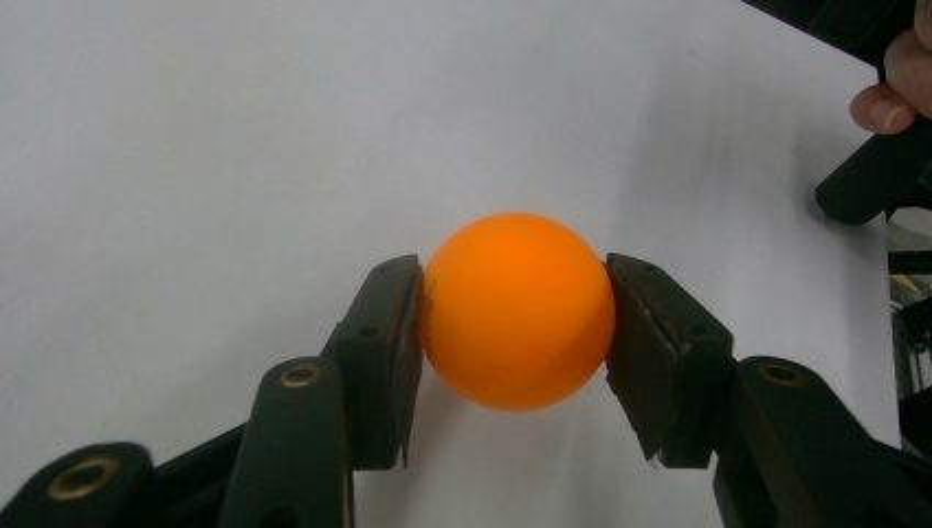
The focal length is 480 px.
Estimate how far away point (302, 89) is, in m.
0.18
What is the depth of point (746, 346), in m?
0.17
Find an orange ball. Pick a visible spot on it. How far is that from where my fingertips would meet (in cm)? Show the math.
Where the fingertips would meet: pixel (509, 291), depth ≈ 11.2 cm
Orange ball: pixel (519, 302), depth ≈ 7.3 cm
Ahead = object depth - fingertip depth = 7.3 - 11.2 = -3.9 cm
Right of the fingertips ≈ -0.2 cm
Down from the fingertips ≈ -0.1 cm
Distance = sqrt(ahead^2 + right^2 + down^2) = sqrt((-3.9)^2 + (-0.2)^2 + (-0.1)^2) = 3.9 cm
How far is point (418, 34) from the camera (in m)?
0.21
